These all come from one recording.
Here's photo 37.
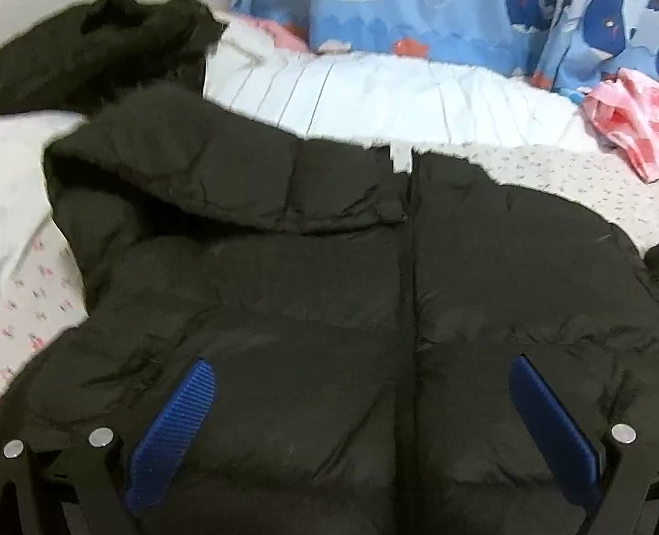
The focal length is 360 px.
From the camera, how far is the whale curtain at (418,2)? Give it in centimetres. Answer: 74.2
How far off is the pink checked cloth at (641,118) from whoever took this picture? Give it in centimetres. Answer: 54.4
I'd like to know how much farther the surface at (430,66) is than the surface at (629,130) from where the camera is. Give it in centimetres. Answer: 22.1
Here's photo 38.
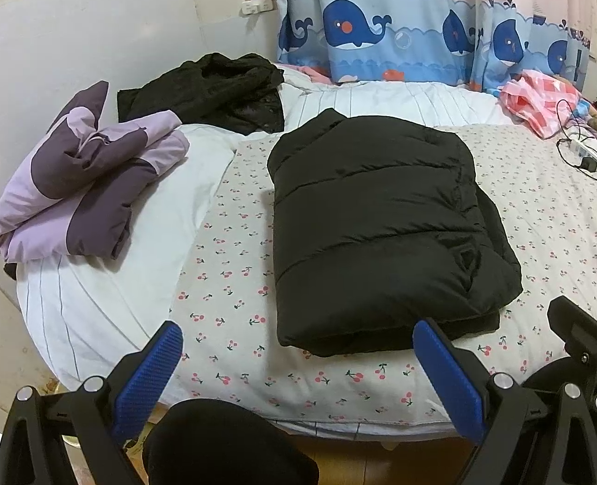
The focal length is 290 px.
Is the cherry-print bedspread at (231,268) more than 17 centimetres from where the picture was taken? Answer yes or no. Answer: yes
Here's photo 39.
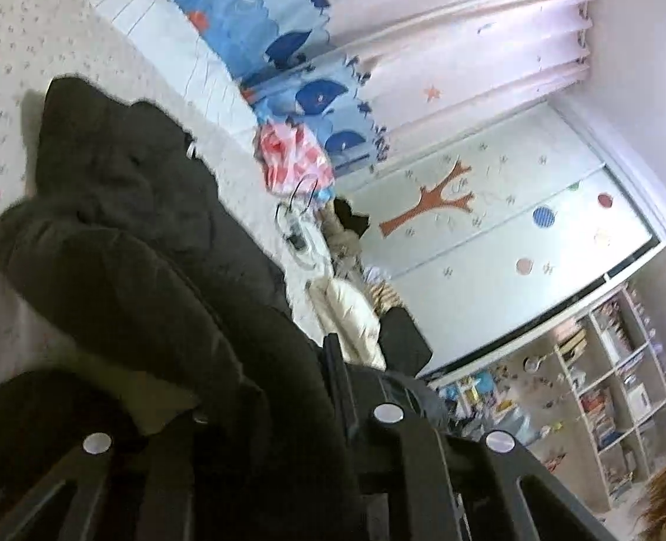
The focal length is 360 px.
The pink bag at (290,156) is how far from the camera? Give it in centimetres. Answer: 125.9
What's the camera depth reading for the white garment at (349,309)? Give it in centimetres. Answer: 107.7
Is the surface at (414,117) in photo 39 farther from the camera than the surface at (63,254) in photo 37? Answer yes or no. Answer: yes
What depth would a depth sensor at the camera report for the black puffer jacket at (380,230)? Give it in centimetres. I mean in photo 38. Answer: 25.0
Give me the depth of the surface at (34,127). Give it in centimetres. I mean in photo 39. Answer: 27.3
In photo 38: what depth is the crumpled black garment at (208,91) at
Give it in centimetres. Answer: 71.5
